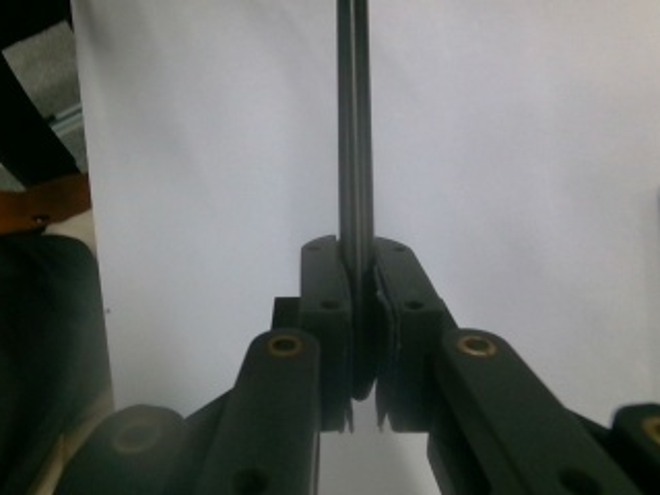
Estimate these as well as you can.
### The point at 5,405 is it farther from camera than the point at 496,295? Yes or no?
yes

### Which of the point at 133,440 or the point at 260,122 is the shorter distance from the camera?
the point at 133,440

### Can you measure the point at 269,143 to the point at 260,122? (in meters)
roughly 0.015 m

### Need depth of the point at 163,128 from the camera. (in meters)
roughly 0.244 m

